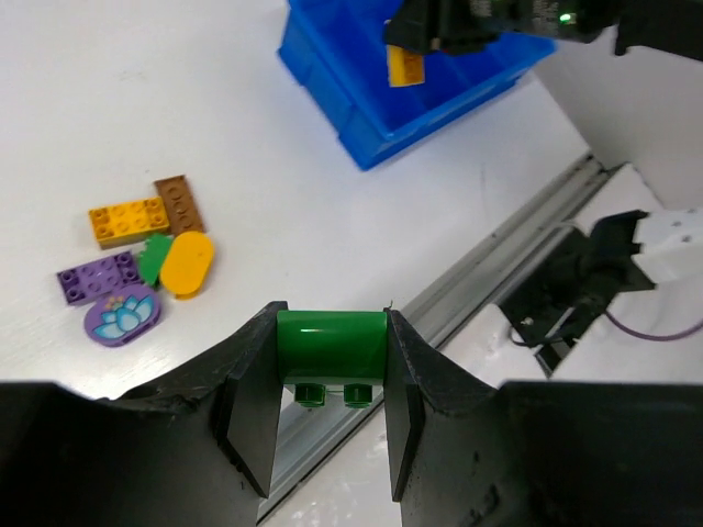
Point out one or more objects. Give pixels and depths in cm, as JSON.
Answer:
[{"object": "orange brick", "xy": [129, 220], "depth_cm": 39.6}, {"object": "purple brick", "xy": [98, 278], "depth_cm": 38.2}, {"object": "brown brick", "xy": [179, 204], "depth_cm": 43.8}]

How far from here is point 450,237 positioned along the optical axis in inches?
21.81

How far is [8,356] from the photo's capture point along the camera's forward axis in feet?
1.182

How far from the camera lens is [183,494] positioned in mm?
63

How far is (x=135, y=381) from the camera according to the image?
15.31 inches

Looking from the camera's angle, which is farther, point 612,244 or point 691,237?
point 612,244

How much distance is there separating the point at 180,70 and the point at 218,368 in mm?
493

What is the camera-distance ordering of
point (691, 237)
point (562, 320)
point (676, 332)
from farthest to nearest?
point (676, 332)
point (562, 320)
point (691, 237)

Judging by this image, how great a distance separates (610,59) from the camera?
0.652 meters

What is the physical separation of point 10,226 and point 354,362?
0.410 m

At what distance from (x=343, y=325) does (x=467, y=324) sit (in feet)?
1.411

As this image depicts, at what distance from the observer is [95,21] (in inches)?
18.27

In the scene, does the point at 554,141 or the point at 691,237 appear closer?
the point at 691,237

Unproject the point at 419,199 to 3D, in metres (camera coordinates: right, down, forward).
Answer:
(0.086, -0.087, 0.552)

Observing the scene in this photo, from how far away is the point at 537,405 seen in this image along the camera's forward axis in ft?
0.107

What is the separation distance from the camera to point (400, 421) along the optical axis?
0.286 ft

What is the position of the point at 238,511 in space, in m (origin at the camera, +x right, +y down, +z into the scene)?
(-0.023, 0.049, 0.085)

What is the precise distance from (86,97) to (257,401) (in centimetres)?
47.1
